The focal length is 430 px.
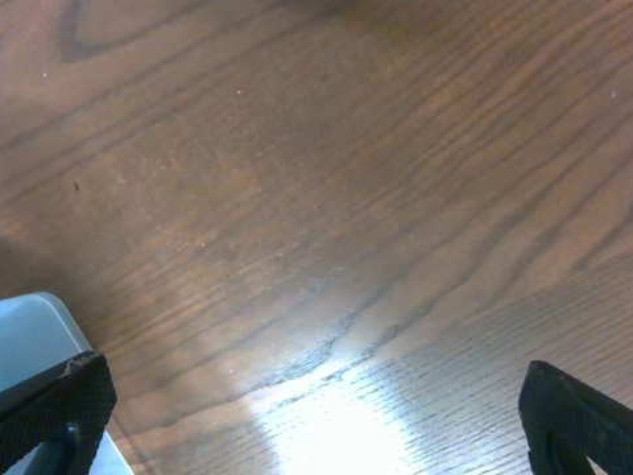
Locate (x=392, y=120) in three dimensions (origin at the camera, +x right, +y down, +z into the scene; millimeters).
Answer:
(43, -66, 241)

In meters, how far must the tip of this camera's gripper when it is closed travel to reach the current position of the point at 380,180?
0.170

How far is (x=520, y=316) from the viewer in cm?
24.8

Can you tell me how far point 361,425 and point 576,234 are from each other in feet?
0.554

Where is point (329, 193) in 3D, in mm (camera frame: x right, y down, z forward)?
(7, -26, 250)

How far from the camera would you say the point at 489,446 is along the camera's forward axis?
0.260m

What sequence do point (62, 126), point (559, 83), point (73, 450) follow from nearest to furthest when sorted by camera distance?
point (73, 450)
point (559, 83)
point (62, 126)

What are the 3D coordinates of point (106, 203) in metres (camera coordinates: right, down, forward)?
(-0.132, -0.021, 0.265)

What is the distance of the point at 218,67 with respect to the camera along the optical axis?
0.247 meters

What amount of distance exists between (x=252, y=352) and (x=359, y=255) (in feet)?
0.299

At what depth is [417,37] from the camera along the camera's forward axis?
0.768 ft

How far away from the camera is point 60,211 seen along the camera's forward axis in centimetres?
27.0

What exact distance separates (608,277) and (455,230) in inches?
3.49

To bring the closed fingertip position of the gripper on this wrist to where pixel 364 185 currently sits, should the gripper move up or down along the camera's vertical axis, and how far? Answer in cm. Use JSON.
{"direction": "up", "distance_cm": 6.4}

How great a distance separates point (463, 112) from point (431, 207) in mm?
55

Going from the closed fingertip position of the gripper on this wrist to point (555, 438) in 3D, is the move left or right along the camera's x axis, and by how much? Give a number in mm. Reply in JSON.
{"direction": "right", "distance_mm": 48}

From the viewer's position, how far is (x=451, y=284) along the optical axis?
0.250 meters

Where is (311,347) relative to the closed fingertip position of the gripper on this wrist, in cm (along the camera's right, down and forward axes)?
(-0.1, 3.3, 16.9)

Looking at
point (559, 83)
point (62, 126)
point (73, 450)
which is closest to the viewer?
point (73, 450)

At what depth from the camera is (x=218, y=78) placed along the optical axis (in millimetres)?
248

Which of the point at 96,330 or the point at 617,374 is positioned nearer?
the point at 617,374

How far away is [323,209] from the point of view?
252mm

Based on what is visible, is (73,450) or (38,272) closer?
(73,450)

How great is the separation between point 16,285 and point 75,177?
86 mm

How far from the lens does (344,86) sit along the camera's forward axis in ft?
0.792

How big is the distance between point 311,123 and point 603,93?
0.516 ft

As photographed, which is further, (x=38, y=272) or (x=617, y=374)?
(x=38, y=272)
